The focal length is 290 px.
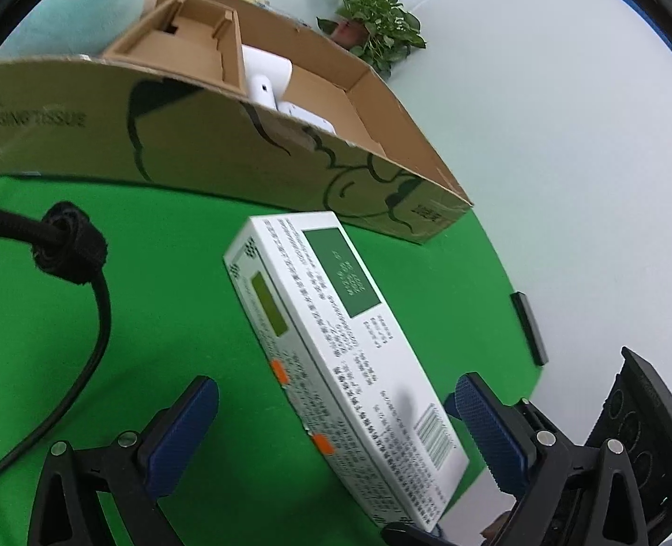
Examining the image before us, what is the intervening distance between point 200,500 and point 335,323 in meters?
0.101

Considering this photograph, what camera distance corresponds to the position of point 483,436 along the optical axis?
0.247 ft

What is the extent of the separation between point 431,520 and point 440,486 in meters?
0.021

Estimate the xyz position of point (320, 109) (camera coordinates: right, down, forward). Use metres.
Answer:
(-0.021, -0.220, 0.345)

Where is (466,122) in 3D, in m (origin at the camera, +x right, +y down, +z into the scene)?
(0.391, -0.463, 0.729)

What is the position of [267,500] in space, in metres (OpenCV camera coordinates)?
(-0.032, 0.103, 0.100)

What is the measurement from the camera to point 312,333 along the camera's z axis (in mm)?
118

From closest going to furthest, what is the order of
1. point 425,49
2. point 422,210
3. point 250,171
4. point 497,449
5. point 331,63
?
point 497,449
point 250,171
point 422,210
point 331,63
point 425,49

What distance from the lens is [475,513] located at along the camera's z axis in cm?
49.5

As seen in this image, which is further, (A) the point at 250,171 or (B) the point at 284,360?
(A) the point at 250,171

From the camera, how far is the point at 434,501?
108 millimetres

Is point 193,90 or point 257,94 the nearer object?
point 193,90

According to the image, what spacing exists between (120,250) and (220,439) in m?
0.102

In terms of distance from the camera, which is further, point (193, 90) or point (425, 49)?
point (425, 49)

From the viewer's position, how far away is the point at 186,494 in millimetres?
80

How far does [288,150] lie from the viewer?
0.155 metres

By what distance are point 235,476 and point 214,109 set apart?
6.62 inches

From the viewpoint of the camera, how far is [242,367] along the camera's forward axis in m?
0.130

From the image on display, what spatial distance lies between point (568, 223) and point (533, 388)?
0.404 m

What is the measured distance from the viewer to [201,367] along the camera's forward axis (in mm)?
116

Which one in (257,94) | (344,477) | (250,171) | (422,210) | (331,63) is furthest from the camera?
(331,63)

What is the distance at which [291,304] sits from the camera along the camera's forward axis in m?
0.120

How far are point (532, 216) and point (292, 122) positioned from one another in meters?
0.696
